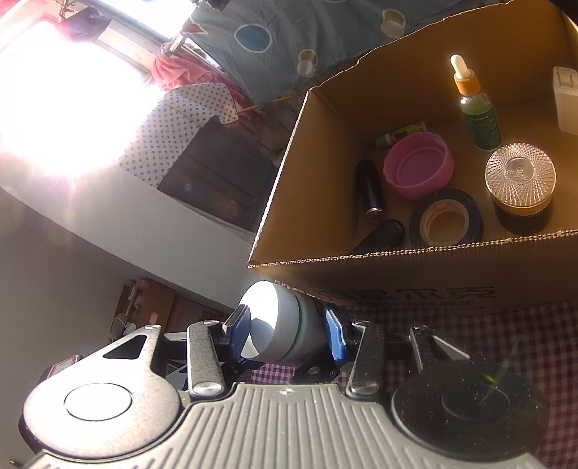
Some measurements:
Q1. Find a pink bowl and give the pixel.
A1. column 419, row 166

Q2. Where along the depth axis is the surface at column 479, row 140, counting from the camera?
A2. About 17.4 centimeters

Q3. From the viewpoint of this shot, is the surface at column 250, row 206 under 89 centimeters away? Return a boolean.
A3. False

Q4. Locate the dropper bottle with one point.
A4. column 477, row 108

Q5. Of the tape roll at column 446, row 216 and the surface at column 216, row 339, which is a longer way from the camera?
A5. The tape roll at column 446, row 216

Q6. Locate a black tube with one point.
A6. column 369, row 187

